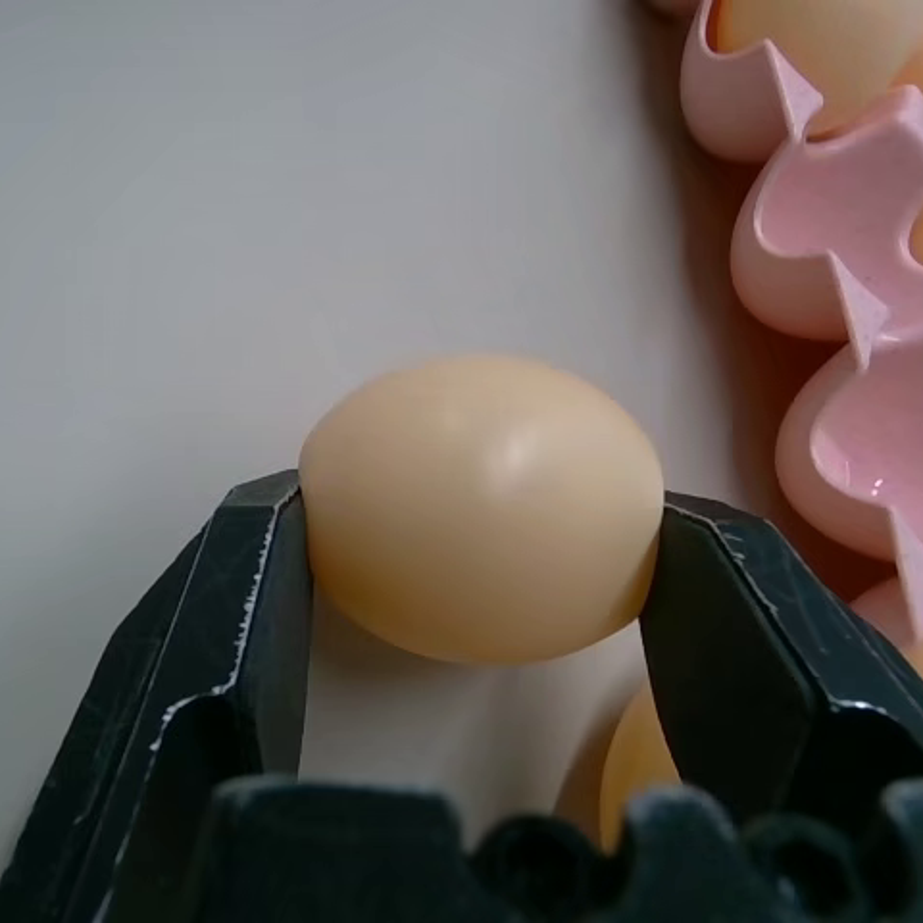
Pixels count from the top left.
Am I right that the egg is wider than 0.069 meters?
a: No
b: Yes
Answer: a: No
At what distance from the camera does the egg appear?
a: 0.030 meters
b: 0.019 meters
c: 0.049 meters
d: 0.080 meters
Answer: d: 0.080 meters
